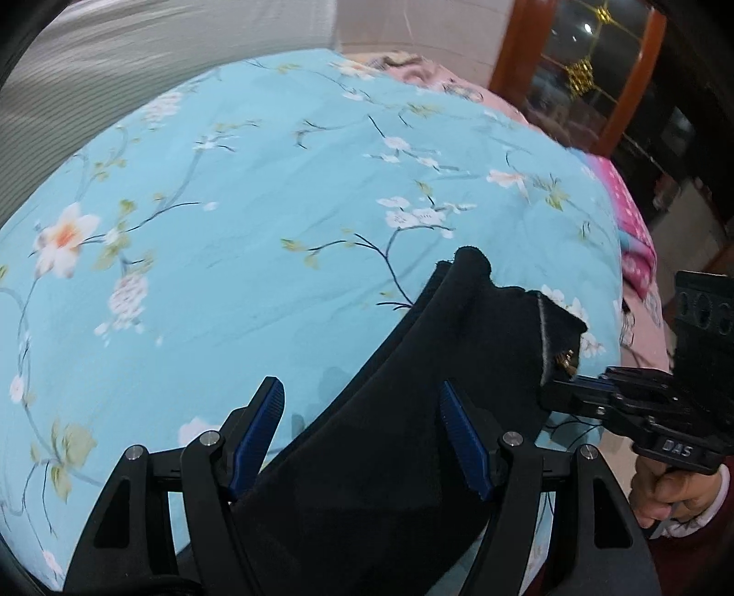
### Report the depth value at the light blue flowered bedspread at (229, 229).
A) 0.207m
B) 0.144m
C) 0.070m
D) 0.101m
A

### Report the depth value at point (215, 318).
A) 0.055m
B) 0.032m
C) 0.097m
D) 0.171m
D

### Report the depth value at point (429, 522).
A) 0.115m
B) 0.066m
A

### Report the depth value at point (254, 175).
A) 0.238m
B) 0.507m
A

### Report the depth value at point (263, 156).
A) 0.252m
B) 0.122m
A

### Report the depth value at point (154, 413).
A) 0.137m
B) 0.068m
A

